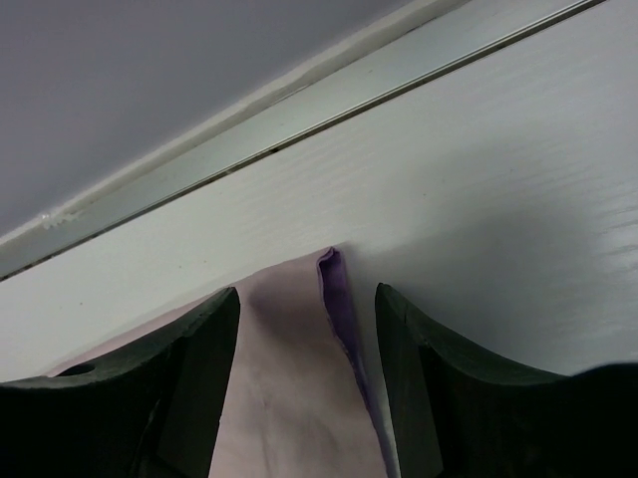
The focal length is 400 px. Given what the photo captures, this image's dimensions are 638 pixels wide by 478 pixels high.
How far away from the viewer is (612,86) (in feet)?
0.382

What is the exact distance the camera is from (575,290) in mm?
122

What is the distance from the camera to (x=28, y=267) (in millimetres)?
293

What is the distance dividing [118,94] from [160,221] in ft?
0.235

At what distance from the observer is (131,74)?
0.154 meters

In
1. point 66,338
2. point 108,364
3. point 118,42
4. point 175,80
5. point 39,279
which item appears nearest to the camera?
point 108,364

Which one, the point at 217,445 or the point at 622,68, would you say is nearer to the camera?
the point at 622,68

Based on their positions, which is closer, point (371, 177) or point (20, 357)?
point (371, 177)

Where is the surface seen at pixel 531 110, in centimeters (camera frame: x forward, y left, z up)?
(12.7, -6.9, 4.3)

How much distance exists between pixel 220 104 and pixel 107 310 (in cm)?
14.5

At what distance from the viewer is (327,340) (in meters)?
0.155

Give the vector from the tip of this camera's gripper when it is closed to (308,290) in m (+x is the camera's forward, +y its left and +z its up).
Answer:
(0.009, 0.000, 0.000)

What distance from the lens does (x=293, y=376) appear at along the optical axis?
0.526 feet

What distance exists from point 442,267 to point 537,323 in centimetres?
3.5

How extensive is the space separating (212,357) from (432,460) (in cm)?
6.4

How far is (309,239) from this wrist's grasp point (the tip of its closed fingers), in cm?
2.8

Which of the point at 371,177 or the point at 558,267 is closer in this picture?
the point at 558,267

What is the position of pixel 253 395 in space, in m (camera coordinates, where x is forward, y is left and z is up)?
(0.170, 0.029, -0.067)

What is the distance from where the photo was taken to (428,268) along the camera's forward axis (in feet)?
0.472

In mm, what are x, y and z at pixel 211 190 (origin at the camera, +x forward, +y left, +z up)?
(196, 54, 26)

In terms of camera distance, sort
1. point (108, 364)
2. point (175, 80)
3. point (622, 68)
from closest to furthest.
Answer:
1. point (108, 364)
2. point (622, 68)
3. point (175, 80)

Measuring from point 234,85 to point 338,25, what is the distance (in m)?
0.054

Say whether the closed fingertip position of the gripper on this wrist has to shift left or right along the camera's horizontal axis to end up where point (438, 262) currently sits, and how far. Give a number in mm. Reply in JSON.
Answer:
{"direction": "right", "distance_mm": 47}

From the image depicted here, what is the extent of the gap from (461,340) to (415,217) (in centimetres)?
6.4

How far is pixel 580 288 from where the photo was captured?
121 mm

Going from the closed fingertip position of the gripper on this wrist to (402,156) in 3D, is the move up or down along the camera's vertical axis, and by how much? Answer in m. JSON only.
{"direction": "up", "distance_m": 0.051}

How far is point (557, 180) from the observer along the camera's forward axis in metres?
0.124
